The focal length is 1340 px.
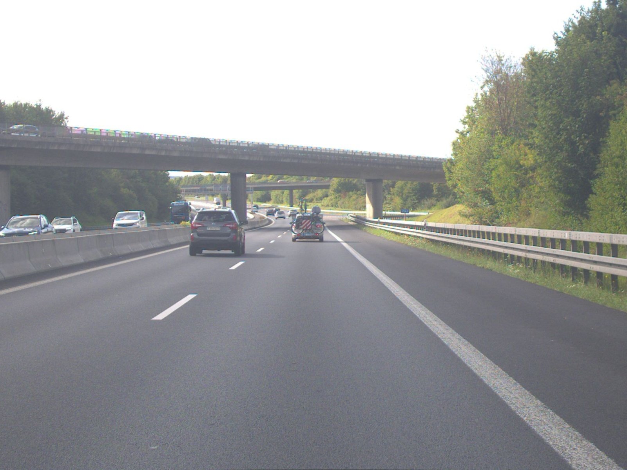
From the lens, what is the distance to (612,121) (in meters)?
44.2

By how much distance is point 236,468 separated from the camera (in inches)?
319

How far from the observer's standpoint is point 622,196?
133 feet

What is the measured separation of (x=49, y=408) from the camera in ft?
34.8

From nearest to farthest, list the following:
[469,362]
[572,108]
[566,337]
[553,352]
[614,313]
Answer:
1. [469,362]
2. [553,352]
3. [566,337]
4. [614,313]
5. [572,108]

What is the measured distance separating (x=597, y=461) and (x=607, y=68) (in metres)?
37.4

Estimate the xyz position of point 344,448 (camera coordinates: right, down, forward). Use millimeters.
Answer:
(203, 1402, 8885)

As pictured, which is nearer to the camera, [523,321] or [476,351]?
[476,351]

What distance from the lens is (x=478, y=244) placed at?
168ft

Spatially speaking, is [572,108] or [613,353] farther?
[572,108]

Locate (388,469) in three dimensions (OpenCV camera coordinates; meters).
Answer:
(0.46, 1.41, 8.12)

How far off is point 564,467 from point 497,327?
10196mm

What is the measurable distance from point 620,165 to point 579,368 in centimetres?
3027

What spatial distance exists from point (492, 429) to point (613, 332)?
8.47 meters

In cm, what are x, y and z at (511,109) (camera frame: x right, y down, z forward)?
(1062, -670, 7183)

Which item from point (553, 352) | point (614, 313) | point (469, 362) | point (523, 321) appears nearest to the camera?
point (469, 362)

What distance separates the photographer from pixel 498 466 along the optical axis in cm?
834

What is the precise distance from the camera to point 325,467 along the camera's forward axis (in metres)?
8.31

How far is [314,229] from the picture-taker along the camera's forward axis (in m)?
73.4

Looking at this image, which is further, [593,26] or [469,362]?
[593,26]

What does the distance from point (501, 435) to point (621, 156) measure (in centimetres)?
3324

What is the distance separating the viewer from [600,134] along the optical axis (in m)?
44.2

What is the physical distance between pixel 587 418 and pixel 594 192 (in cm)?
3560
